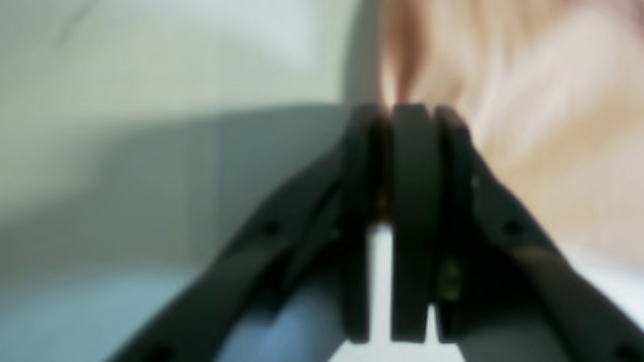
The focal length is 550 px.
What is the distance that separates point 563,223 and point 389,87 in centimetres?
5.8

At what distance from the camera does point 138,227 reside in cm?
11.1

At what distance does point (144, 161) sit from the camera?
0.111 meters

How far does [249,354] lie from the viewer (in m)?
0.071

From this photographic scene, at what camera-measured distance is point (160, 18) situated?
11.1 centimetres

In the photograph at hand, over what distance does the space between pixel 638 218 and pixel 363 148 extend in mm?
93

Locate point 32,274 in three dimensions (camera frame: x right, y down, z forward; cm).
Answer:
(-5.1, 1.7, 10.6)

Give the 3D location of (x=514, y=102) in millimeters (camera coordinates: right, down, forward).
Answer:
(47, -19, 129)

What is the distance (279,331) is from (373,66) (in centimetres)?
6.7

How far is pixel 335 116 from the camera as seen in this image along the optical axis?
12.1 centimetres

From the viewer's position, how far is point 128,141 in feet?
0.360

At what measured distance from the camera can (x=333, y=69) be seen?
12.0 centimetres

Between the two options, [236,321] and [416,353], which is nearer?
[236,321]

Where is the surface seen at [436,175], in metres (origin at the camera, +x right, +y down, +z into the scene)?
(0.019, -0.001, 0.091)

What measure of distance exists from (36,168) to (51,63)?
0.019m

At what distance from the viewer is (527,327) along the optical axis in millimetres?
69

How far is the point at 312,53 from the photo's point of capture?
11.9 cm

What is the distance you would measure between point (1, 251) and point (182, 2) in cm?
5.6

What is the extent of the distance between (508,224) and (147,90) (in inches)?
2.83

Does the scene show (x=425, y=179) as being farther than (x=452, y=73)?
No

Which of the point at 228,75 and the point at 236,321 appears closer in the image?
the point at 236,321
